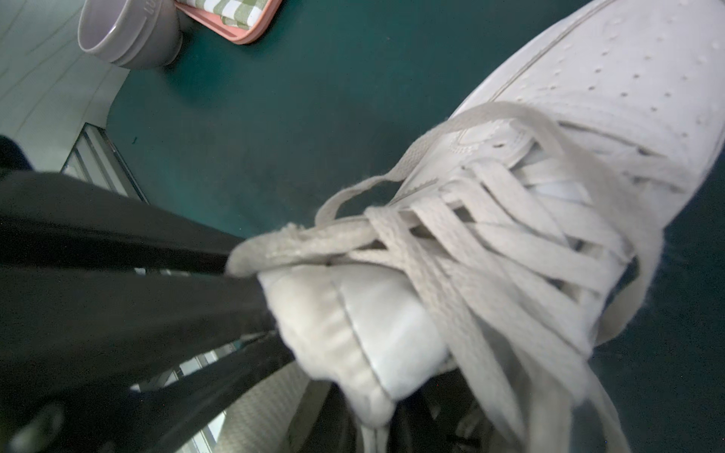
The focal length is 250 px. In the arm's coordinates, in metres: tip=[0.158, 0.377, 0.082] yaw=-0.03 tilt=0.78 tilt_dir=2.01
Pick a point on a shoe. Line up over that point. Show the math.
Shoe: pixel (625, 74)
Where the gripper would land: (413, 334)
Error right in the picture ≈ 0.093 m
Error up in the picture ≈ 0.098 m
Picture right, in the arm's axes = (cos(yaw), sin(yaw)) = (cos(-0.03), sin(-0.03)) = (1.000, -0.030)
Picture up, in the arm's axes = (-sin(yaw), cos(yaw)) = (0.030, 1.000)
Move = error right × picture right + error up × picture up = 0.093 × (1.000, -0.030) + 0.098 × (0.030, 1.000) = (0.096, 0.095) m
Goal = tip + move = (0.158, 0.377) + (0.096, 0.095) = (0.254, 0.472) m
Length of the move = √(0.096² + 0.095²) = 0.135 m
Already lined up (within 0.02 m)? 0.135 ≥ 0.02, so no
